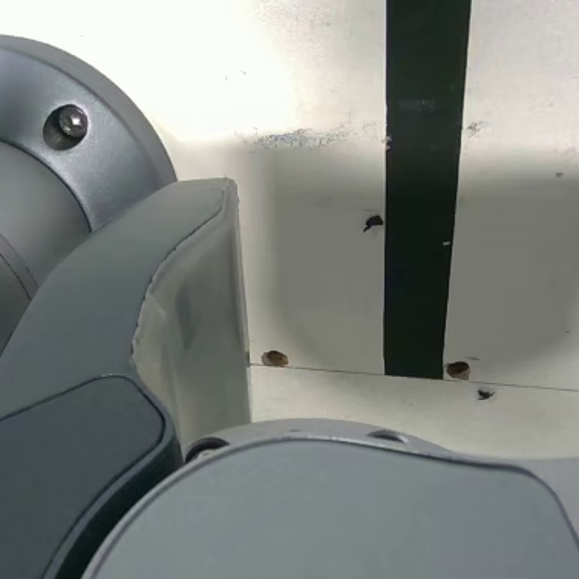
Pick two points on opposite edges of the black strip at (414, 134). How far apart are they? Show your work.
Real size ≈ 2.0 cm
Opposite edges: (386, 132), (460, 138)
Size in pixels = √((460 - 386)² + (138 - 132)²) = 74 px
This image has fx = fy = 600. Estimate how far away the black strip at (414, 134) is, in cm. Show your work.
Depth = focal length · real size / size in pixels = 600 · 2.0 / 74 = 16.2 cm
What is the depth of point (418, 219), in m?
0.18
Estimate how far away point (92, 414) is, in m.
0.07
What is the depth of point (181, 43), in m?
0.17
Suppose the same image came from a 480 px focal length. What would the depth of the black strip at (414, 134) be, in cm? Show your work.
Depth = focal length · real size / size in pixels = 480 · 2.0 / 74 = 13.0 cm
